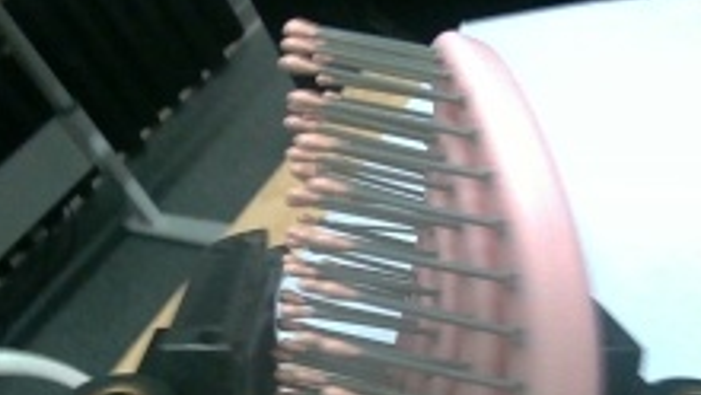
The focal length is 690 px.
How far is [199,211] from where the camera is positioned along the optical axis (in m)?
1.85

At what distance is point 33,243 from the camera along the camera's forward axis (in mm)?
2027

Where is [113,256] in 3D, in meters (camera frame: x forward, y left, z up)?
(1.852, 0.652, -0.162)

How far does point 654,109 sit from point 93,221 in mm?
1960

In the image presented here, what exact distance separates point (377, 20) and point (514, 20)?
2.903 feet

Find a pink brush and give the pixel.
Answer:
[457,348]

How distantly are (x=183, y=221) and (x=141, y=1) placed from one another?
892 mm

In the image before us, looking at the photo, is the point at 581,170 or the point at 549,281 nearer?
the point at 549,281

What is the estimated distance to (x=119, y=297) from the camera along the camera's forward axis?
1677 millimetres

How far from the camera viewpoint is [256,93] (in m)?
2.27

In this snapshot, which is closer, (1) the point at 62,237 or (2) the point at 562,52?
(2) the point at 562,52

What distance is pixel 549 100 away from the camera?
39.9cm

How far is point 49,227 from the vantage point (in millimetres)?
2061

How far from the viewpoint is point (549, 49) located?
441mm

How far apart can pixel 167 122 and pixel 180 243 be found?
816mm

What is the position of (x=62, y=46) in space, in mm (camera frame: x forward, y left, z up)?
(2068, 865, 450)

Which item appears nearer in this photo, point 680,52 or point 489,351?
point 489,351

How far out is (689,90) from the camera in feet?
1.16
